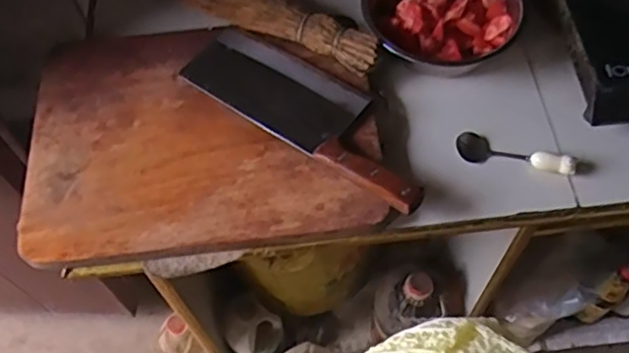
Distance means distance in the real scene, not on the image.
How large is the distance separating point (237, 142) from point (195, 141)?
0.163 feet

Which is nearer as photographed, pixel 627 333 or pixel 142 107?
pixel 142 107

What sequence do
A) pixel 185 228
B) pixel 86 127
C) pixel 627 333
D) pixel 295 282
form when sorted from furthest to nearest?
pixel 627 333, pixel 295 282, pixel 86 127, pixel 185 228

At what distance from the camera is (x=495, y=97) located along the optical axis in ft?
2.525

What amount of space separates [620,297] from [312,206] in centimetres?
89.8

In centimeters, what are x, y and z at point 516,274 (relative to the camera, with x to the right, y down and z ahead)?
(43.3, 20.9, 131.6)

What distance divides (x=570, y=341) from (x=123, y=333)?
3.517 ft

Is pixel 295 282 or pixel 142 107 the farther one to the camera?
pixel 295 282

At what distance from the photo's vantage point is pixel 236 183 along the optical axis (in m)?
0.687

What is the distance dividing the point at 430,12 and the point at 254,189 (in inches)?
12.55

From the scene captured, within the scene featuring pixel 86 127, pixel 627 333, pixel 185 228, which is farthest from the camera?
pixel 627 333

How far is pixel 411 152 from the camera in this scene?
0.725m

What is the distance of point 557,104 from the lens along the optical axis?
764mm

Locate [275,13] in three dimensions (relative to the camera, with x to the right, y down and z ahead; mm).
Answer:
(-49, -205, 774)

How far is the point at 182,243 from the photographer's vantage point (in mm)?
655

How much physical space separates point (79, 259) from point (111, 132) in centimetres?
15.8

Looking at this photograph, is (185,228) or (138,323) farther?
(138,323)

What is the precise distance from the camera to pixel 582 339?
1.448 m

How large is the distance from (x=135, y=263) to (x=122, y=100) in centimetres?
21.1

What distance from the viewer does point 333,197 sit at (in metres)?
0.672

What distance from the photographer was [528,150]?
0.734 m

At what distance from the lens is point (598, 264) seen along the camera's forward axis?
4.666 feet

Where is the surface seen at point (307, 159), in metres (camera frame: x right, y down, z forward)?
(-0.008, -0.019, 0.691)
